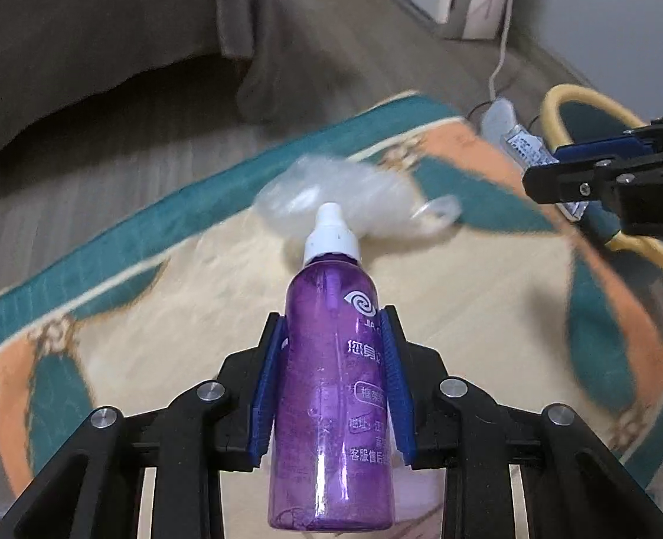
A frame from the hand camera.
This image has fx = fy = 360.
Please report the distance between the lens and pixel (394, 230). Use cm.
25.4 centimetres
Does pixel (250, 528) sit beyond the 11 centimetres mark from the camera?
yes
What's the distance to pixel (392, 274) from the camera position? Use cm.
25.5 centimetres
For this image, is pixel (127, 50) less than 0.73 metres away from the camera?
yes
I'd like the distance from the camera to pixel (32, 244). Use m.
0.525 metres
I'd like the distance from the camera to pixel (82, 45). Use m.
0.445 metres
